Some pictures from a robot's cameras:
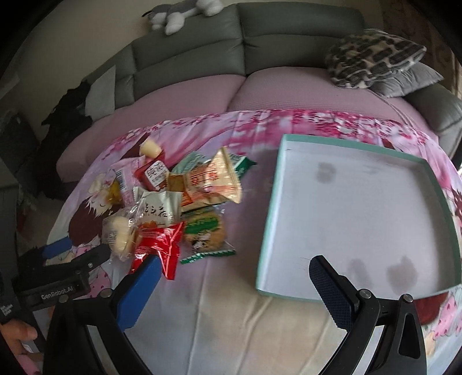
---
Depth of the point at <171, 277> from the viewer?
166 millimeters
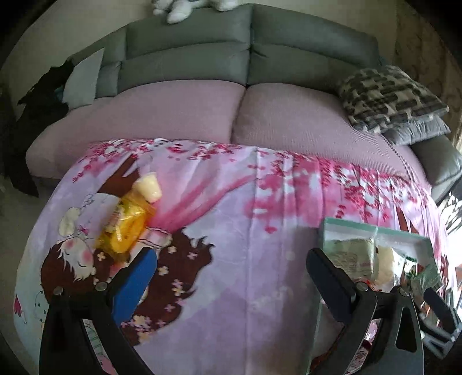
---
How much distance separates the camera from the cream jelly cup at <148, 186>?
250 millimeters
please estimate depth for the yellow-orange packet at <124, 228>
198 millimeters
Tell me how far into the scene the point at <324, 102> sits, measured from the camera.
515 millimeters
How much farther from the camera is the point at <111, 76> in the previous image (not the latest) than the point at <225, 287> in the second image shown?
616 millimeters
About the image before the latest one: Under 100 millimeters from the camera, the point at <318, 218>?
No
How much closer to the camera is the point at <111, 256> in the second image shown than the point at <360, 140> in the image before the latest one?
57 millimeters
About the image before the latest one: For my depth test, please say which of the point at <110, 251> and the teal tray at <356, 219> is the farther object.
The teal tray at <356, 219>
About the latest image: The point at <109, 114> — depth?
524 millimeters
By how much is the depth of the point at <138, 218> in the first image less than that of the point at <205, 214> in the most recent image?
56 millimeters
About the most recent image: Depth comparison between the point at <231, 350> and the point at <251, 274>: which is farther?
The point at <251, 274>
